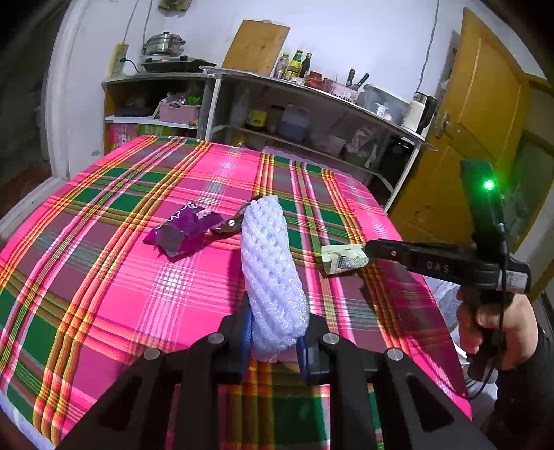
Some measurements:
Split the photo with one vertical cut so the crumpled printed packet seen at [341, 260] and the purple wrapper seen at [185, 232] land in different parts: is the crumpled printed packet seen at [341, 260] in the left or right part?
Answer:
right
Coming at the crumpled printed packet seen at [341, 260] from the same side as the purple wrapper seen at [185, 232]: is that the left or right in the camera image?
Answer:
left
